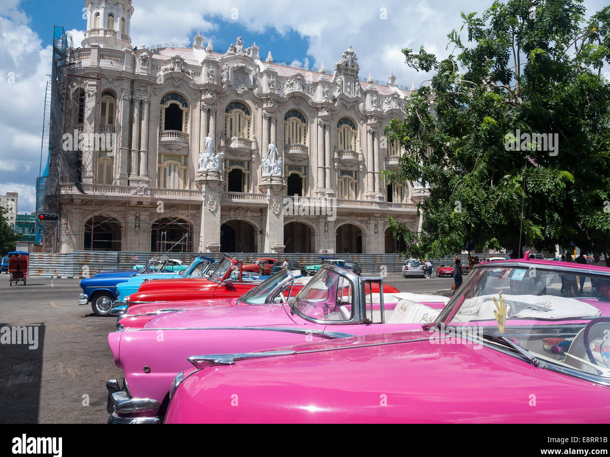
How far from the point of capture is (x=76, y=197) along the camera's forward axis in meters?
28.1

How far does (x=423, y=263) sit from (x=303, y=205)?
10546 mm

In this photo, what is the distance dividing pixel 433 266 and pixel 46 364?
3410cm

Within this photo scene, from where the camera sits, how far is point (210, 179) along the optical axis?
30472mm

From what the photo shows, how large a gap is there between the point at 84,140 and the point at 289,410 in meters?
33.1

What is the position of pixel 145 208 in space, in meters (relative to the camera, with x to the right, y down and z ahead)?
(-11.41, -1.40, 30.23)

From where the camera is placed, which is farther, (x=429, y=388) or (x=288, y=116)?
(x=288, y=116)

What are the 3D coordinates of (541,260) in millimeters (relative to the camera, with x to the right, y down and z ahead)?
(1634, 221, 2885)

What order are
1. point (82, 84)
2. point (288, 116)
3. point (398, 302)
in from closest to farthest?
point (398, 302) → point (82, 84) → point (288, 116)

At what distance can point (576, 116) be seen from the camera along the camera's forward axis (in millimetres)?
10631

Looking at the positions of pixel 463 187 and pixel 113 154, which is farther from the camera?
pixel 113 154

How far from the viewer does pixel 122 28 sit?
111 feet

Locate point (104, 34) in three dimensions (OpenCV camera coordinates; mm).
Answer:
(-15454, -14981, 32624)

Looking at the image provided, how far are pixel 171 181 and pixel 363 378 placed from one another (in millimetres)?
32464

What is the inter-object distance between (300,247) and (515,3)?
1139 inches

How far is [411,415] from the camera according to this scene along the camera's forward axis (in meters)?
1.72

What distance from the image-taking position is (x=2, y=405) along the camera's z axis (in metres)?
4.82

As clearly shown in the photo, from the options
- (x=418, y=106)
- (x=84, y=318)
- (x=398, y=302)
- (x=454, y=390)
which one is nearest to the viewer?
(x=454, y=390)

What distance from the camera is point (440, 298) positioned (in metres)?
5.88

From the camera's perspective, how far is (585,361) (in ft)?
7.14

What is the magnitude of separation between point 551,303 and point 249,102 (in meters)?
35.2

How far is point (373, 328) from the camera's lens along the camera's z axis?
4.15m
